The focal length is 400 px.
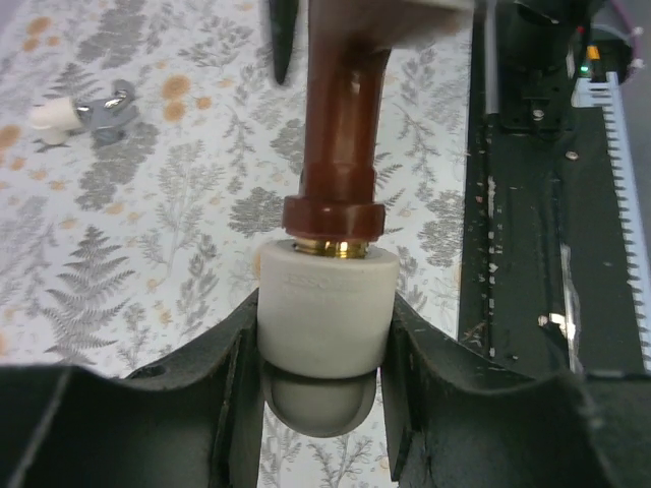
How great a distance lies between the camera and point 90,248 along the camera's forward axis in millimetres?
434

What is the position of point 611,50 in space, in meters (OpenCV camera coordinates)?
(0.302, -0.210, 0.425)

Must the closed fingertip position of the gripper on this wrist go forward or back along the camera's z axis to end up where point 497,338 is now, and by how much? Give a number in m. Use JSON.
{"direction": "forward", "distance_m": 0.181}

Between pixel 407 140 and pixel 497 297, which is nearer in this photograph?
pixel 497 297

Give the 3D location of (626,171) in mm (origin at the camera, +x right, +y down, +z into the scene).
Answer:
(276, -69, 370)

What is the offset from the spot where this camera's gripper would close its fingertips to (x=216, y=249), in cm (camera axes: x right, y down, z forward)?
(-11.6, -1.5, 26.0)

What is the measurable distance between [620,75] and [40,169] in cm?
67.6

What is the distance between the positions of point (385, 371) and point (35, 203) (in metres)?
0.520

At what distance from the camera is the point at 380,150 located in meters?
0.424

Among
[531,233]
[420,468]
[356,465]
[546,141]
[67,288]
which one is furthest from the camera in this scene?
[67,288]

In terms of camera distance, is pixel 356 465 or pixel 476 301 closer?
pixel 356 465

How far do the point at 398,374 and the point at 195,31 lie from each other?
593 mm

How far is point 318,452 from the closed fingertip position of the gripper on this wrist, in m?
0.228

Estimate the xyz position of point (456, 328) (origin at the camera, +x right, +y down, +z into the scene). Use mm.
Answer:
(31, 21, 100)

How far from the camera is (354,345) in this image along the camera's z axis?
0.321 ft

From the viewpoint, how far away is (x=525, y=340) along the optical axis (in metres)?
0.327

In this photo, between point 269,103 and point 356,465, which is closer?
point 356,465

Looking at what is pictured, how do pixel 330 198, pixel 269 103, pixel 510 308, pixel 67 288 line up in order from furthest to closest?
1. pixel 269 103
2. pixel 67 288
3. pixel 510 308
4. pixel 330 198

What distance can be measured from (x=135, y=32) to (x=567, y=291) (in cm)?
63.8

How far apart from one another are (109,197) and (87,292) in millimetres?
113

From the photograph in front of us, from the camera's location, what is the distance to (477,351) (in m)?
0.086

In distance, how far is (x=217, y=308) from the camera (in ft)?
0.385

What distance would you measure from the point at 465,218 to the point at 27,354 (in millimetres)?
454

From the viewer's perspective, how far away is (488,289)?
35.2 centimetres

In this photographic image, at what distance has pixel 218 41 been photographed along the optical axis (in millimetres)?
532

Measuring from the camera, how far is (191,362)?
8.4 cm

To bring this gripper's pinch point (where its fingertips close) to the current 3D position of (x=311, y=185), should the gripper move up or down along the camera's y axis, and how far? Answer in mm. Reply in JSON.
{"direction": "up", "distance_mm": 36}
